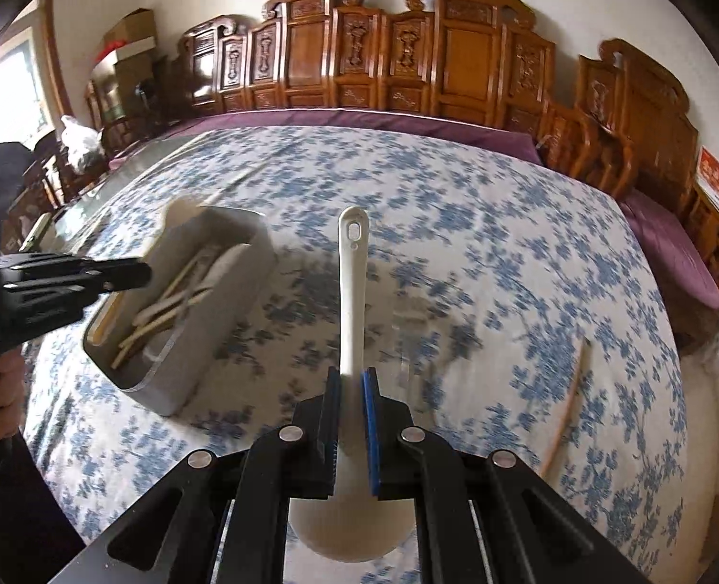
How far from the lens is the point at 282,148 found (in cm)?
52.0

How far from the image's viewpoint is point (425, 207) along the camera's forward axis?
0.368 m

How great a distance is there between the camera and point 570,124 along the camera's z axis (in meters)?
0.545

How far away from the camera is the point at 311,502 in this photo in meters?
0.090

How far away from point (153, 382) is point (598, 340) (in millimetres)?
401

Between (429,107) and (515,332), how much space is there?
1.110 meters

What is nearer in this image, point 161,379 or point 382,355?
point 161,379

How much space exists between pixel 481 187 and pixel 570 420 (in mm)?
350

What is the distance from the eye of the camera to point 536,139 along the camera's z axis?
2.891 feet

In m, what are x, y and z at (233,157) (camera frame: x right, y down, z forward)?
(-0.259, -0.284, 0.524)

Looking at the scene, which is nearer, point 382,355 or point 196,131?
point 382,355

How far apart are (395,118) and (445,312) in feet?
3.187

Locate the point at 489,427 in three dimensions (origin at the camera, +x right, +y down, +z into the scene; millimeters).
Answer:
(98, 100, 188)

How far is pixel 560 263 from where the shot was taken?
299 millimetres

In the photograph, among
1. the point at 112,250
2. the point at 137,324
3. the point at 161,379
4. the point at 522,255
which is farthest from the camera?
the point at 112,250

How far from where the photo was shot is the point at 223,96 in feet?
4.093

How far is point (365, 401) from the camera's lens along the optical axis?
0.098 meters

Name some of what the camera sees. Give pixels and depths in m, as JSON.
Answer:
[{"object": "tray", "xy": [219, 308], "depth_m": 0.225}, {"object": "wooden chopstick", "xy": [567, 403], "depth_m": 0.192}, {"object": "white ladle-like spoon", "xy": [353, 289], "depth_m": 0.126}]
